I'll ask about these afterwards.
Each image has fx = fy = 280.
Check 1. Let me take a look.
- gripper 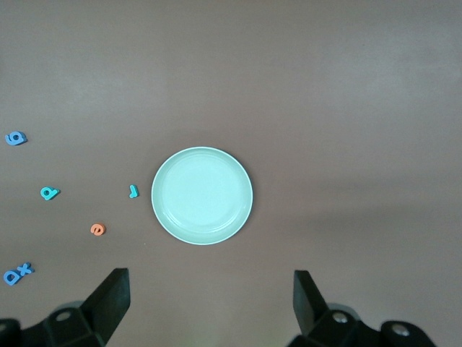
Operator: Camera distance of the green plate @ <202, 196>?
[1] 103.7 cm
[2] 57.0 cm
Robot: 2
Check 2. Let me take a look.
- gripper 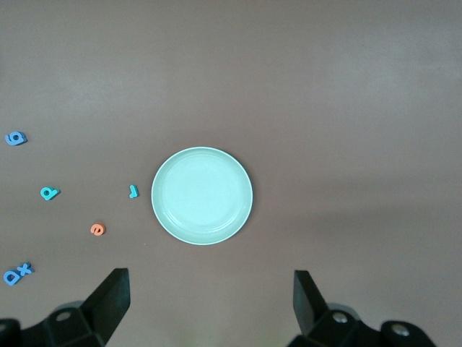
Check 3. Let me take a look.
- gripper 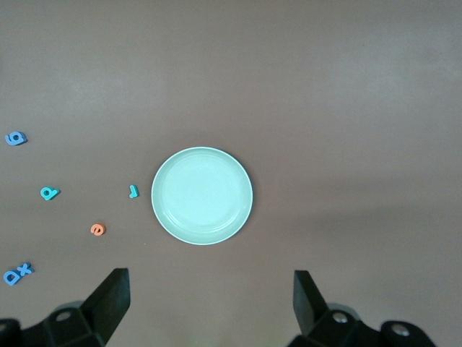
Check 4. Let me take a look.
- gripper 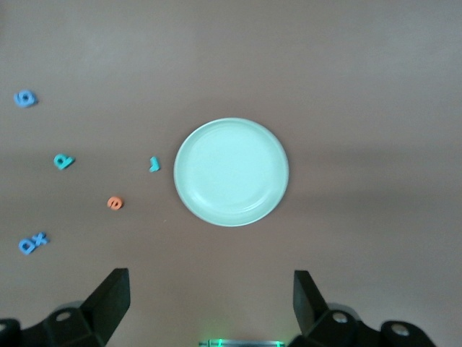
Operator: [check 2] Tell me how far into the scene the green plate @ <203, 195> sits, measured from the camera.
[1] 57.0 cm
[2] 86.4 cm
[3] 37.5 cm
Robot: 1
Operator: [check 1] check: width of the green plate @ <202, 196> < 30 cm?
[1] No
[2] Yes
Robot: 2
